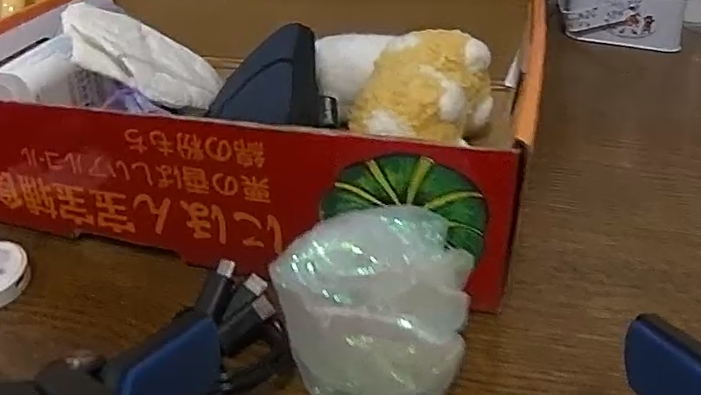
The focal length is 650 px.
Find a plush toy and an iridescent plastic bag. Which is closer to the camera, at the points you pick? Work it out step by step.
Plush toy: at (425, 88), depth: about 29.7 cm
Iridescent plastic bag: at (368, 285), depth: about 17.4 cm
Comparison: 17.4 < 29.7
Closer to the camera: iridescent plastic bag
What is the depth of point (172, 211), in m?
0.241
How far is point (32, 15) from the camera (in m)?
0.367
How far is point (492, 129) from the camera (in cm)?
34.1
